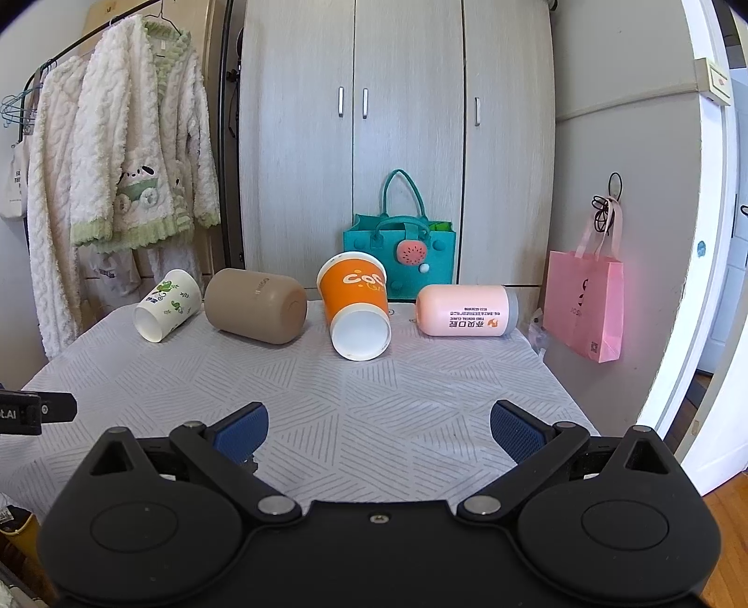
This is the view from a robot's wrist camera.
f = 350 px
Sorting the image centre and the pink paper bag @ [583, 311] by x descending, which comes first, the object or the centre?
The object.

If you had to point to where the pink paper bag @ [583, 311] isn't, would you point left or right of centre?
Left.

Suppose a cable pulls the wardrobe @ [354, 91] and the tan cup @ [263, 307] toward the lens at the same speed. Does the wardrobe @ [354, 91] arrive first?
No.

